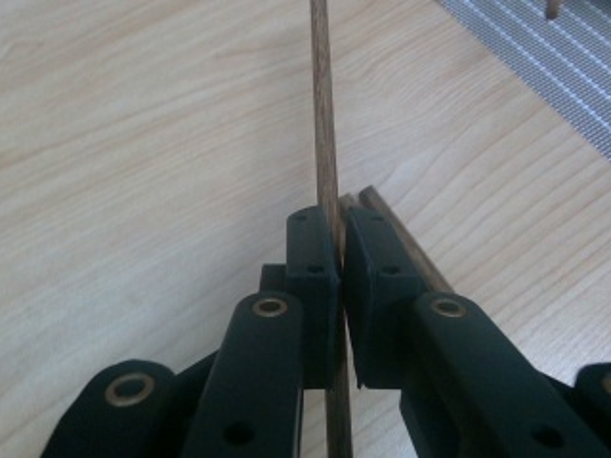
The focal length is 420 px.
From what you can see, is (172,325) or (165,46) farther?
(165,46)

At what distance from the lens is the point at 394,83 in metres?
0.19

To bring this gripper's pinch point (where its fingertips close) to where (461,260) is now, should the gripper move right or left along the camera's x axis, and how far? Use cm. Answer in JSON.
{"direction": "right", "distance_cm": 5.2}

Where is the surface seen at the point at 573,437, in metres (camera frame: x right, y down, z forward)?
(0.031, 0.024, 0.047)

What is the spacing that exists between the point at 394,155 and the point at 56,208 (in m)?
0.14

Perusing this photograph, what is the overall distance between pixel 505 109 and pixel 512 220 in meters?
0.05

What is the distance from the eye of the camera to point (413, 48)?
0.20 meters

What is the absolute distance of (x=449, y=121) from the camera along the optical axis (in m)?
0.18

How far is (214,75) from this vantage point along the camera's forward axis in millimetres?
192

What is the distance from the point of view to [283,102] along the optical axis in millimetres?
186

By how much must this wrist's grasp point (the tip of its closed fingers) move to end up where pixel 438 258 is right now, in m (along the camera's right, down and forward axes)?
(0.043, 0.004, 0.044)

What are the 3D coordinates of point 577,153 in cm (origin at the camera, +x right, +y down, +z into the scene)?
(11.5, -3.2, 17.7)

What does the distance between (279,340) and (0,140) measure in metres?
0.18

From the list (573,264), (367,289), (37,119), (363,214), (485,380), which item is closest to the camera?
(485,380)

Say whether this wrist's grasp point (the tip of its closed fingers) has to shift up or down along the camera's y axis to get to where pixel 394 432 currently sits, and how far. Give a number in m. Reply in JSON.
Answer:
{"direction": "down", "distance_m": 0.059}

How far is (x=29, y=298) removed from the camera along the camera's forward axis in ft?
0.49

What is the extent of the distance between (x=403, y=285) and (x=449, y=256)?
0.09 metres

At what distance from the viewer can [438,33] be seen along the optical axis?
0.20 metres

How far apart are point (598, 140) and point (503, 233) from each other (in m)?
0.07

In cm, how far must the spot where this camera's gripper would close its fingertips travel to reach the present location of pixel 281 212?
5.6

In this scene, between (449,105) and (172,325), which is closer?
(172,325)

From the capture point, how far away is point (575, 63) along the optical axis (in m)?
0.20

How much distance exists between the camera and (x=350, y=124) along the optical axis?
18.1 cm

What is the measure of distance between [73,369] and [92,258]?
0.04 metres

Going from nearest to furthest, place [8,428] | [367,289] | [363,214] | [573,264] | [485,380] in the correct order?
[485,380], [367,289], [363,214], [8,428], [573,264]

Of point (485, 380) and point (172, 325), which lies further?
point (172, 325)

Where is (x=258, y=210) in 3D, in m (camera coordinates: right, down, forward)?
(-0.019, -0.007, 0.165)
